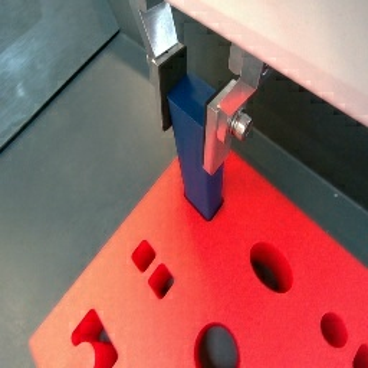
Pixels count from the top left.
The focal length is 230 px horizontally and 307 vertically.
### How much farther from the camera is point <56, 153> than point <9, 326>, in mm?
About 81 millimetres further away.

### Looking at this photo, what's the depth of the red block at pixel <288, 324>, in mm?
167 millimetres from the camera.

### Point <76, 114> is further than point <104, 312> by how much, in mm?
Close to 164 millimetres.

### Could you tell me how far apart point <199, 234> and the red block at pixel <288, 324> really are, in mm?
86 millimetres

